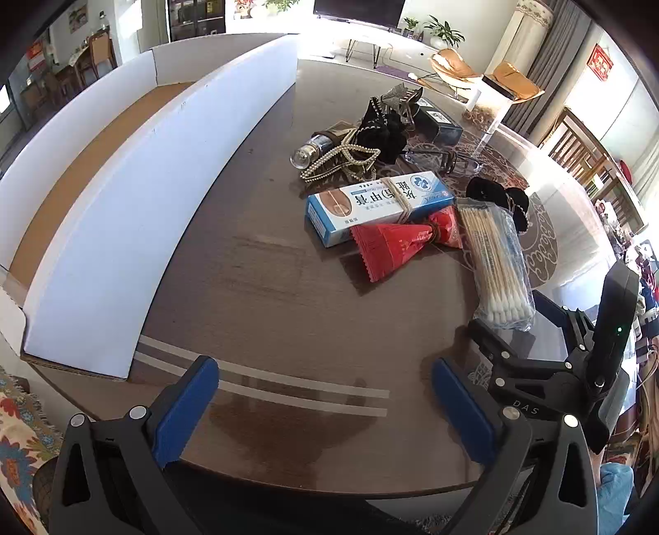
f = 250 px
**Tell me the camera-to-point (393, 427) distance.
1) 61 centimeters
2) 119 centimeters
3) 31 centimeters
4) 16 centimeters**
4

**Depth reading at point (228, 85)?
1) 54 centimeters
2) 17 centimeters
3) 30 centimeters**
2

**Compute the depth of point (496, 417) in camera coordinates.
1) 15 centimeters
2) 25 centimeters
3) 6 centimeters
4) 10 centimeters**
3

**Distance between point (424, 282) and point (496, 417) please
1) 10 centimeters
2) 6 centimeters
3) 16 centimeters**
3

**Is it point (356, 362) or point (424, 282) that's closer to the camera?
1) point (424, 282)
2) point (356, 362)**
2

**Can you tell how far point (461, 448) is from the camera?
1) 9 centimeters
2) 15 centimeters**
2

